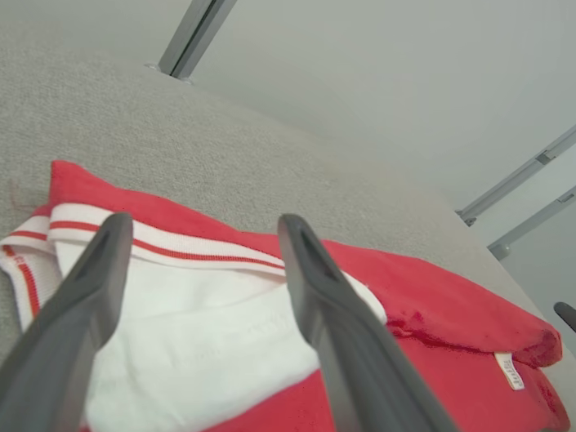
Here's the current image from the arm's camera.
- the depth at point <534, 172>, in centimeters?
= 131.6
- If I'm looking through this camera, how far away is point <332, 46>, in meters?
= 0.759
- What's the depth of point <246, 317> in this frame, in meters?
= 0.169
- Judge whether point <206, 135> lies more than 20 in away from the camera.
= No
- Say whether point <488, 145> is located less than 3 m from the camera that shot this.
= Yes
